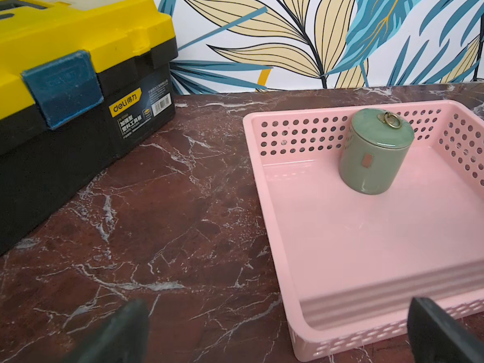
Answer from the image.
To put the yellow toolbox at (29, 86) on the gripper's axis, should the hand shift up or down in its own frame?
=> Up
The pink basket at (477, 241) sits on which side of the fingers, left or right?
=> Right
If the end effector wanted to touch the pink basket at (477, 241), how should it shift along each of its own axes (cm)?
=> Right: 25.0cm, then down: 15.7cm, then forward: 19.6cm
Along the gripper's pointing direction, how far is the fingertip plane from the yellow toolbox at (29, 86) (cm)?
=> Approx. 18.6cm
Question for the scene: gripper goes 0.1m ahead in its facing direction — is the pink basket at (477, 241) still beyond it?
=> Yes
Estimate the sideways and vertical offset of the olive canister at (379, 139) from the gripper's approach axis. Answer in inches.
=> Right: 4.9in, then down: 1.9in
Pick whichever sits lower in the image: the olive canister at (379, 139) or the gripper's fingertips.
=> The gripper's fingertips
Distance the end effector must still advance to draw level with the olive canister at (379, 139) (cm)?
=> Approx. 24.3cm
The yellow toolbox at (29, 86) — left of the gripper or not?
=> Yes
